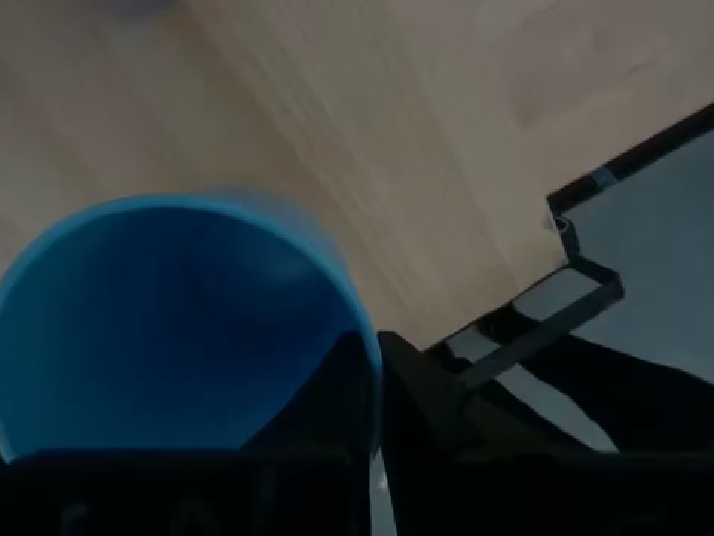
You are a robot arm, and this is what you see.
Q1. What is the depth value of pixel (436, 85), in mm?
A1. 194

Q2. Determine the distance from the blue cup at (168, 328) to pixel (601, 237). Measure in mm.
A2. 1483

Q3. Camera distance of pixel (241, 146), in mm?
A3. 182

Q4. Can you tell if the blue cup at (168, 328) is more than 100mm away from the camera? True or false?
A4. true

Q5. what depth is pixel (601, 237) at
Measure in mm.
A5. 1419

